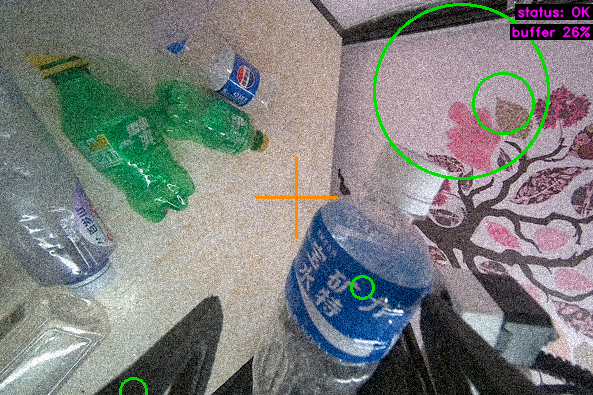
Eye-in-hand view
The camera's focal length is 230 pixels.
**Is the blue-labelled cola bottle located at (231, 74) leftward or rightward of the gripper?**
left

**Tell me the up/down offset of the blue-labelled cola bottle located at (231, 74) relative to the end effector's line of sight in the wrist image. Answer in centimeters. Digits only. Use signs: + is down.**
-6.6

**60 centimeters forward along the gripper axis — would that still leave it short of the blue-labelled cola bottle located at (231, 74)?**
No.

